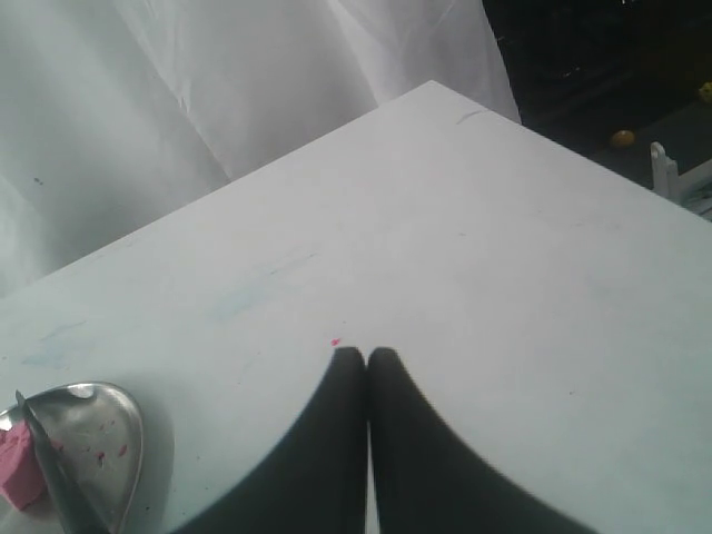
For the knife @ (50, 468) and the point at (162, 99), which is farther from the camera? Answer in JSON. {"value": "point at (162, 99)"}
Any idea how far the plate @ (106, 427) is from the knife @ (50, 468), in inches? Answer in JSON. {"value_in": 1.8}
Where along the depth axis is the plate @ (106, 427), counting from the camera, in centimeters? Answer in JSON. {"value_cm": 41.2}
